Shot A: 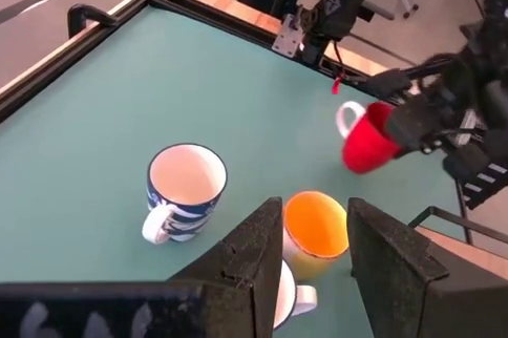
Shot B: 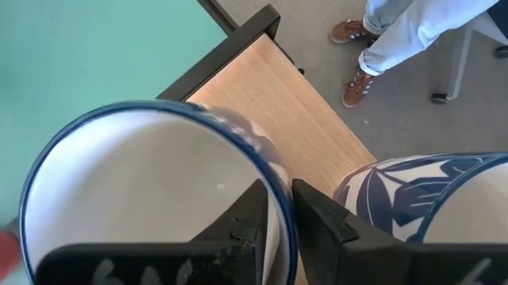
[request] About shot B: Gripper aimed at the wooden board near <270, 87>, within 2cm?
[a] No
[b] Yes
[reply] [a] No
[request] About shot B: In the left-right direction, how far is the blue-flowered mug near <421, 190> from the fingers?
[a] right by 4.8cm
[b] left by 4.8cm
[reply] [a] right by 4.8cm
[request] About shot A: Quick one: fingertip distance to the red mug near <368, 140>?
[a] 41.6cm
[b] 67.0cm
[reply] [a] 41.6cm
